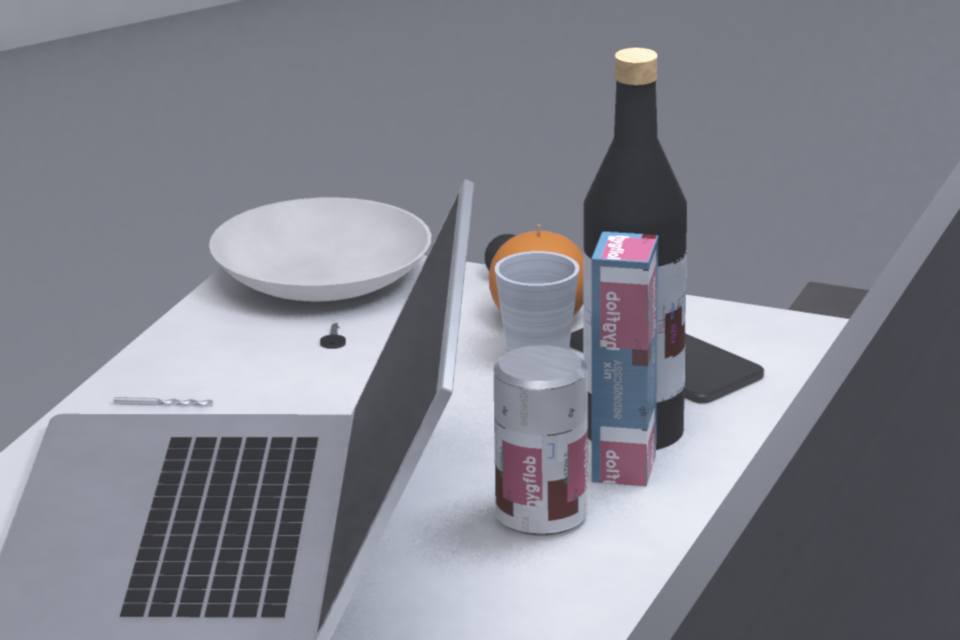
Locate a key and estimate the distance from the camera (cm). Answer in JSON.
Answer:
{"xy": [333, 339], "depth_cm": 241.7}

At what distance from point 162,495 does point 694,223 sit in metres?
2.457

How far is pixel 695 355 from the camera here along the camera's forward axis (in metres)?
2.367

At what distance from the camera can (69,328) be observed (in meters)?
4.230

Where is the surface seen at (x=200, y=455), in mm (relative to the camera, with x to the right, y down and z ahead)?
(-207, 100, 2215)

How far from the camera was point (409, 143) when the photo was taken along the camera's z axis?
485.7 cm

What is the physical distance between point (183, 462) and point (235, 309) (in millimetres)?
299

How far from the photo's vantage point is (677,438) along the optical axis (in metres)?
2.250

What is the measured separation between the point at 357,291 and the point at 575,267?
0.209 metres

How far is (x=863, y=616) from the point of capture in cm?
184.4

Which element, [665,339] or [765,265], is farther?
[765,265]

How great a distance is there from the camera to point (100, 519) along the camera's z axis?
2129 mm

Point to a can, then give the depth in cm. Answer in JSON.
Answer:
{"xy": [540, 440], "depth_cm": 208.6}

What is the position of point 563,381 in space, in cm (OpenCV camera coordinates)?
(5.8, 4.3, 207.4)

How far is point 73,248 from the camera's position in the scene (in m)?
4.489

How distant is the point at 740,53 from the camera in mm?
5221

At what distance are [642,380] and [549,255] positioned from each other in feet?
0.805

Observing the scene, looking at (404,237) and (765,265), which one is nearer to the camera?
(404,237)

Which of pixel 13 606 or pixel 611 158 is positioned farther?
pixel 611 158
